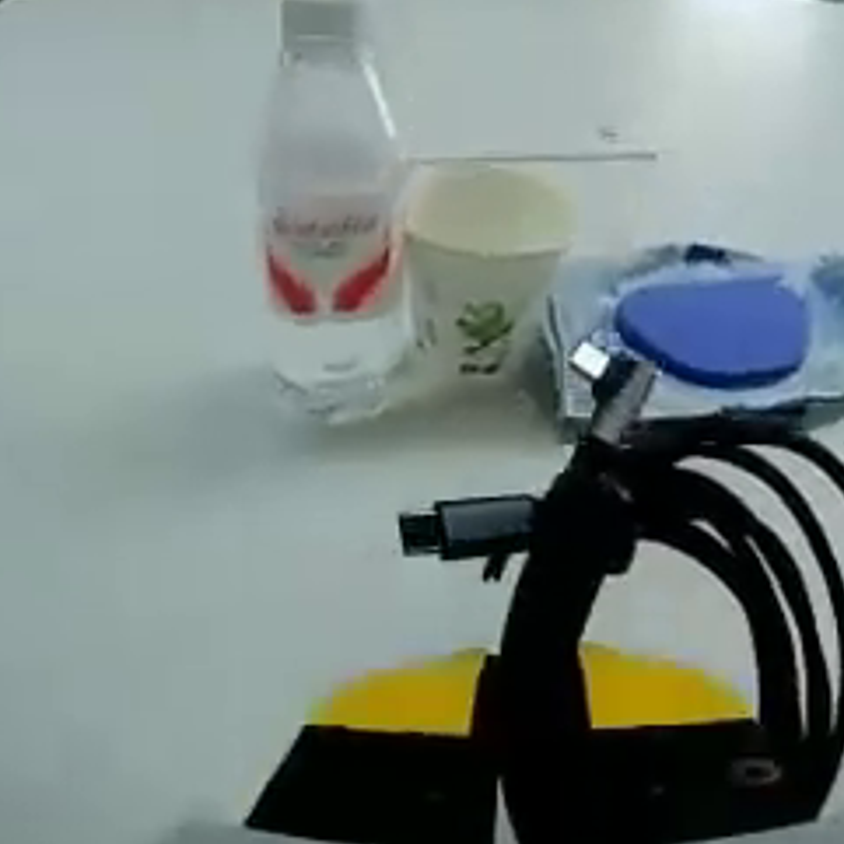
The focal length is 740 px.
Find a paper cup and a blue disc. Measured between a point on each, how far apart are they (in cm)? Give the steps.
Paper cup: at (488, 229), depth ≈ 30.1 cm
Blue disc: at (730, 334), depth ≈ 36.7 cm
Gap across the image ≈ 12.6 cm
Depth gap = 36.7 − 30.1 = 6.6 cm
Total distance = √(gap across the image² + depth gap²) = √(12.6² + 6.6²) = 14.2 cm
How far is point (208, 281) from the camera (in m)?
0.367
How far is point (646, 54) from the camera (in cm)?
72.7
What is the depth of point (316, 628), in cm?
23.4
